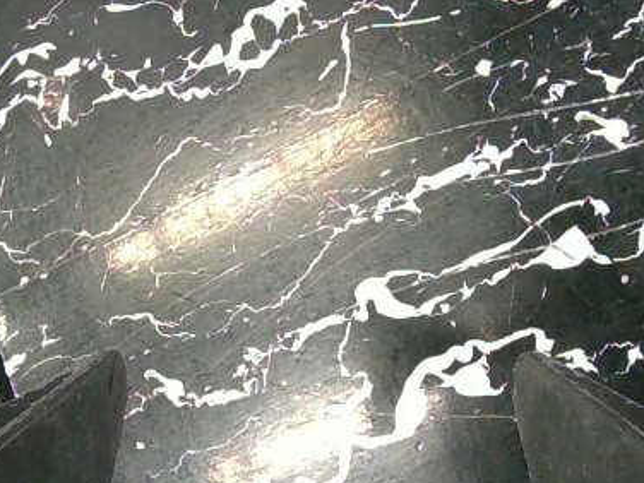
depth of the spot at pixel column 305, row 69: 29.3 cm
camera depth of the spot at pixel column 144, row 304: 30.2 cm
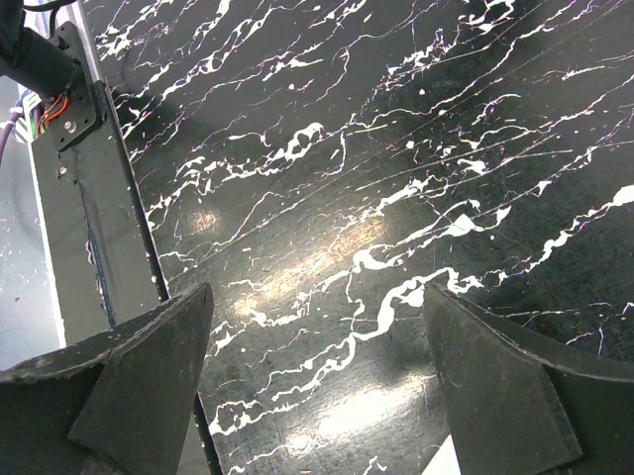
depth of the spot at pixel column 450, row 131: 30.8 cm
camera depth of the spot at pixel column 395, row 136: 32.3 cm
